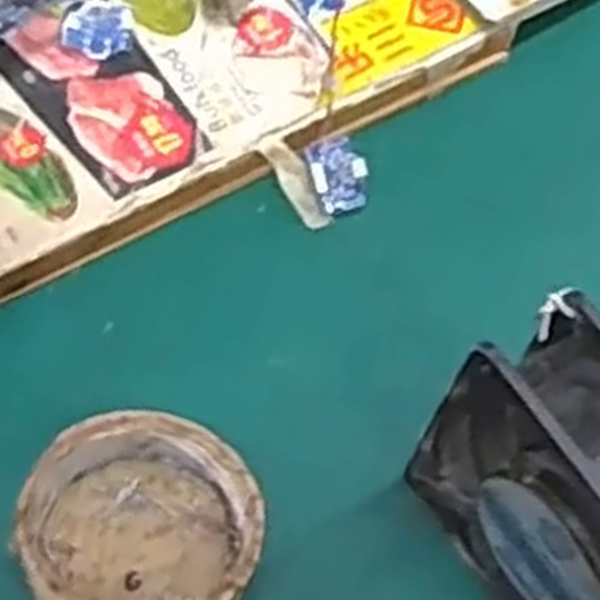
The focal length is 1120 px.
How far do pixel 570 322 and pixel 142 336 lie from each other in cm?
18.2

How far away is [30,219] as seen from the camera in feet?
1.500

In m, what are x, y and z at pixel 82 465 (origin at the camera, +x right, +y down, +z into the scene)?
(-0.083, 0.063, 0.419)

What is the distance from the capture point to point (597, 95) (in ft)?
1.806

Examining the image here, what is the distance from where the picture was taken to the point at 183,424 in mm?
402

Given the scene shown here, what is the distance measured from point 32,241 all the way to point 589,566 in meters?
0.248

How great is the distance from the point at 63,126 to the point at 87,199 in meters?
0.038

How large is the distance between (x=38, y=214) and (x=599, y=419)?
23.8 centimetres

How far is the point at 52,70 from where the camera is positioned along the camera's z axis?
1.612 feet

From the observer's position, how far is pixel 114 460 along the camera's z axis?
0.425 meters

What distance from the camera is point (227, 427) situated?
1.496 ft

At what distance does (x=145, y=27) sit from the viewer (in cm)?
50.7

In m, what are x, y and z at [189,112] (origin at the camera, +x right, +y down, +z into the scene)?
(-0.048, -0.079, 0.487)

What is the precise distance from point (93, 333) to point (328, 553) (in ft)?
0.432

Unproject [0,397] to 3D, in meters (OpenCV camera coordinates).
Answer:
(-0.120, 0.039, 0.439)

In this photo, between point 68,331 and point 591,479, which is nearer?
point 591,479

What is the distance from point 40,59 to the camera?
493 mm

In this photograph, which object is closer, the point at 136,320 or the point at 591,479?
the point at 591,479

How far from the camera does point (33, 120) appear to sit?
47.9 cm

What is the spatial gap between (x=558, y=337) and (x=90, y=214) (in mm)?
196

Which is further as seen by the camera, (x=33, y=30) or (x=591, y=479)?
(x=33, y=30)
